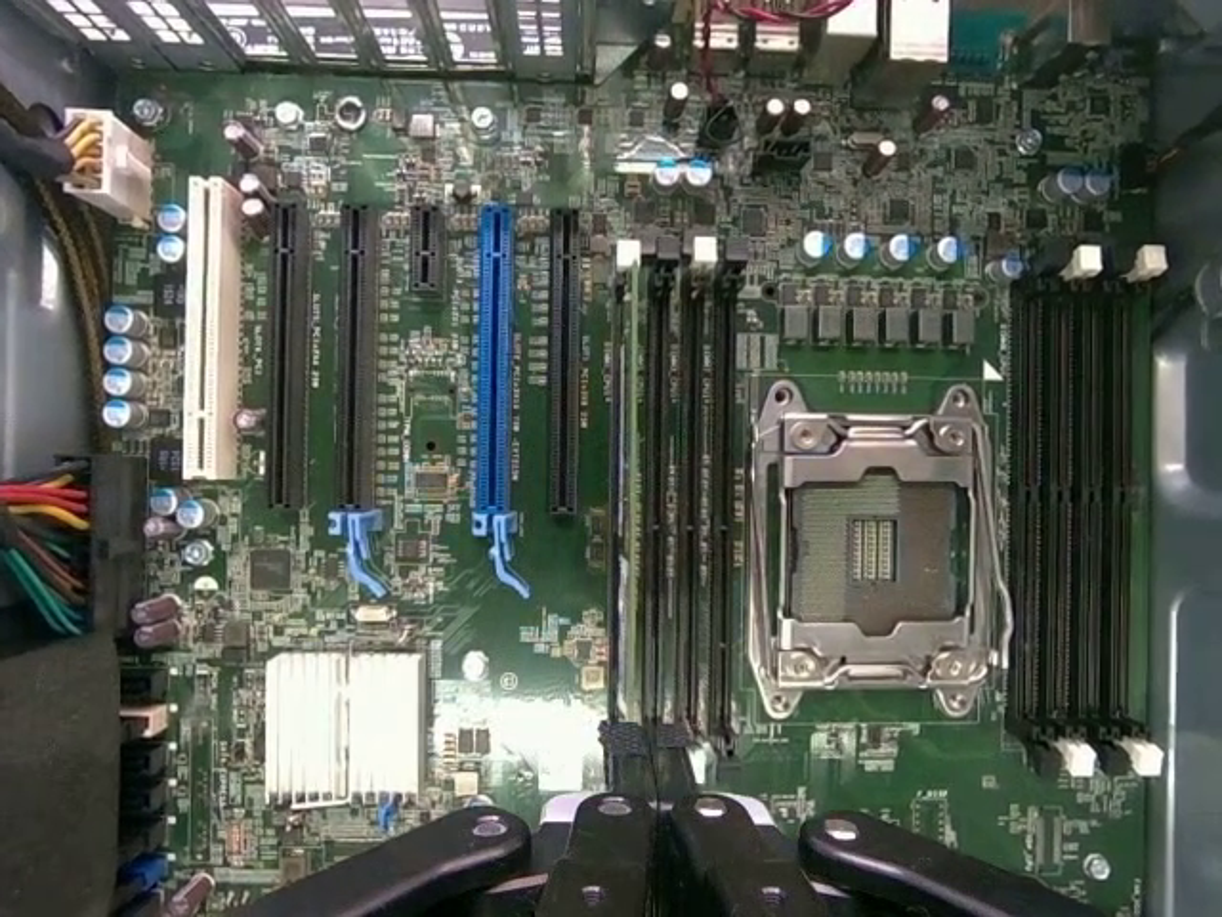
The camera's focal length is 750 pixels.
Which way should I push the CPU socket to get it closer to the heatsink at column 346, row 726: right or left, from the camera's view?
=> left
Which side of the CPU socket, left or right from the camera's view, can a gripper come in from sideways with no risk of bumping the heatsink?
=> right
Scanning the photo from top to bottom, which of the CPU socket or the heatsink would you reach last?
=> the heatsink
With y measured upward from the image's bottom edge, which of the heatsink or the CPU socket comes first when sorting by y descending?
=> the CPU socket
